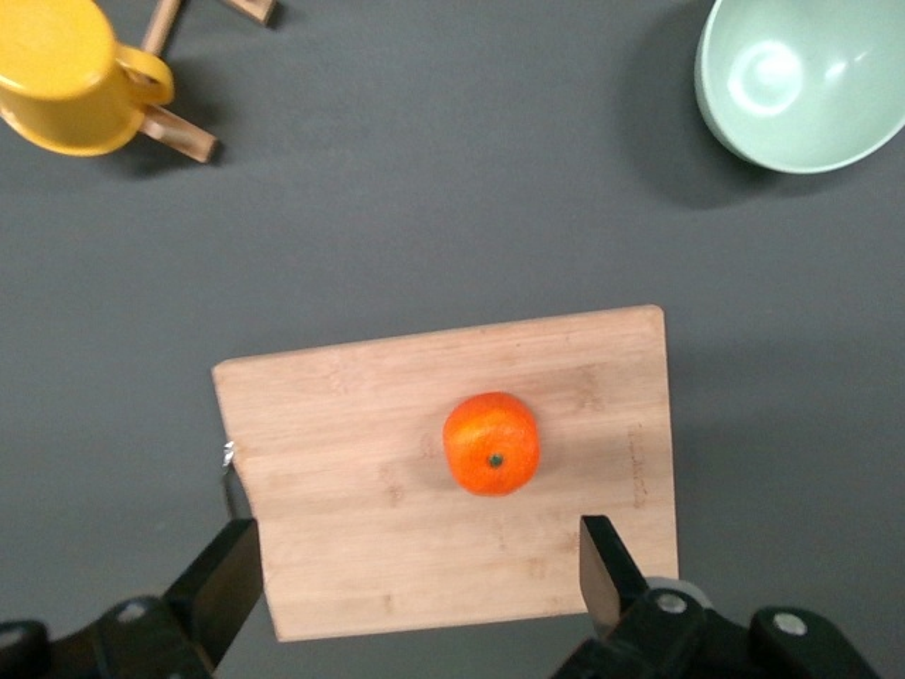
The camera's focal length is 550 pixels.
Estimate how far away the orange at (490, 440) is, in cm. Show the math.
Real size ≈ 6.9 cm
Opposite edges: (483, 393), (499, 494)
Size in the image = √((499 - 483)² + (494 - 393)²) = 102 px
Distance = focal length · real size / size in the image = 550 · 6.9 / 102 = 37.2 cm
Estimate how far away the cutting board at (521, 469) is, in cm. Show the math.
Real size ≈ 32.3 cm
Opposite edges: (251, 504), (671, 451)
Size in the image = √((671 - 251)² + (504 - 451)²) = 423 px
Distance = focal length · real size / size in the image = 550 · 32.3 / 423 = 42.0 cm
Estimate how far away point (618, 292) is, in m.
0.396
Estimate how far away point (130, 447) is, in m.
0.431
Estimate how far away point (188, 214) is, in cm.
39.3
